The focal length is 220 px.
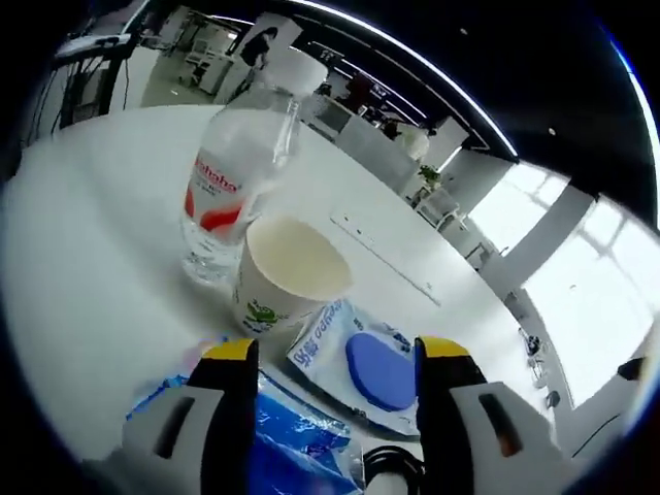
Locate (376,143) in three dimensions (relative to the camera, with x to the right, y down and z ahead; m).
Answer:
(0.210, -0.533, 1.054)

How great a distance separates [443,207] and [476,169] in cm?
265.4

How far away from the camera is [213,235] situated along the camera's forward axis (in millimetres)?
120

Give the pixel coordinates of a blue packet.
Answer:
(295, 444)

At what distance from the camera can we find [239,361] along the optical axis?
0.08 metres

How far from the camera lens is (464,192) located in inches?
171.10

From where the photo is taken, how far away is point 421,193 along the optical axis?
10.378 feet

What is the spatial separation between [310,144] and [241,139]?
0.64 meters

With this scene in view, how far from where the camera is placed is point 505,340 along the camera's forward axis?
1.874 ft

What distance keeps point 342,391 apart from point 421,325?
20.8 cm

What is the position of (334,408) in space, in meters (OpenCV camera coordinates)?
(-0.002, 0.139, 0.146)

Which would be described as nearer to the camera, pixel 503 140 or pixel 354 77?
pixel 354 77

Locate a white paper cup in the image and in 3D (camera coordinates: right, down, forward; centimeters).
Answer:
(281, 272), at (-3.1, 1.6, 11.6)

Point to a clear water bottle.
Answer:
[235, 174]

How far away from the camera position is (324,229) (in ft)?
1.12

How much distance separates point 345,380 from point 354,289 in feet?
0.43

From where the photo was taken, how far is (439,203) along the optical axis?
9.662 feet

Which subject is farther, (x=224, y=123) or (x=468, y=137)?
(x=468, y=137)

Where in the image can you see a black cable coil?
(387, 465)

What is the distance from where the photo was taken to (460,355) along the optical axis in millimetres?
75

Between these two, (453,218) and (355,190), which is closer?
(355,190)
